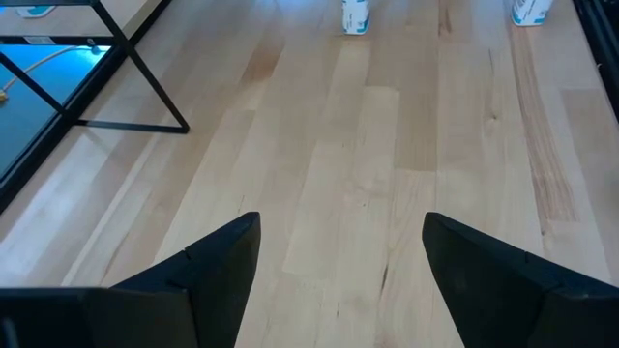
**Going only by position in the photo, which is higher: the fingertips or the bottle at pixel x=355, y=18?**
The bottle at pixel x=355, y=18

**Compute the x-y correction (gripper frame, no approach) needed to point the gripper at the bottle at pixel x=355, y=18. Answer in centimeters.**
5.3 centimetres right; 11.9 centimetres up

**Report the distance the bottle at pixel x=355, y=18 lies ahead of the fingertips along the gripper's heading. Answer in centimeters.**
About 42.8 centimetres

